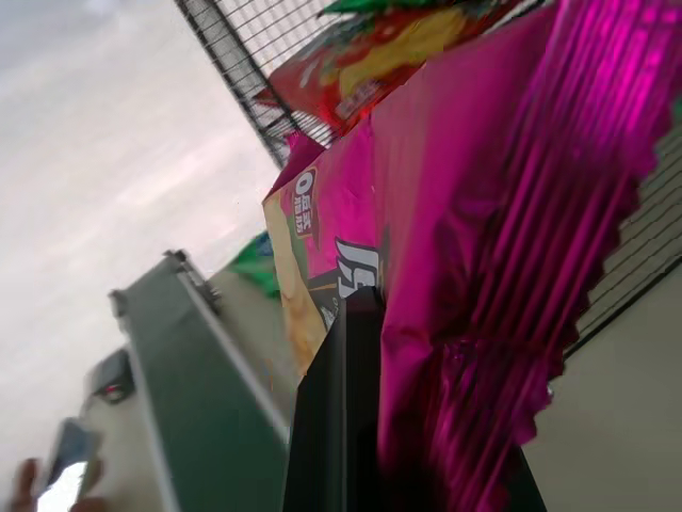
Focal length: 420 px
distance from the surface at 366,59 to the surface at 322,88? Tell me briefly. approx 0.036 meters
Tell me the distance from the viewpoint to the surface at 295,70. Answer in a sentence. The camera is 0.308 meters from the surface at 295,70.
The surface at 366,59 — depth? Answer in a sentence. It's roughly 0.273 meters from the lens.
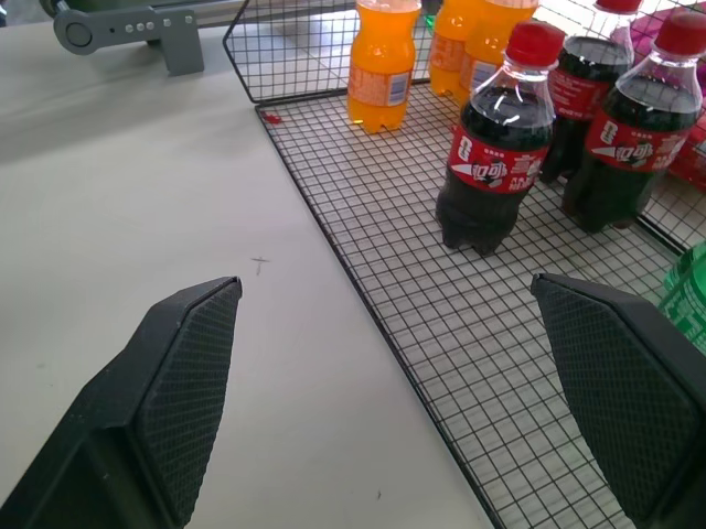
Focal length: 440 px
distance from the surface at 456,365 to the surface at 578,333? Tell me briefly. approx 0.199 meters
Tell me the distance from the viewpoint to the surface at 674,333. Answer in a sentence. The camera is 0.069 meters from the surface at 674,333.
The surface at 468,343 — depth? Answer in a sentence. It's roughly 0.286 meters from the lens.
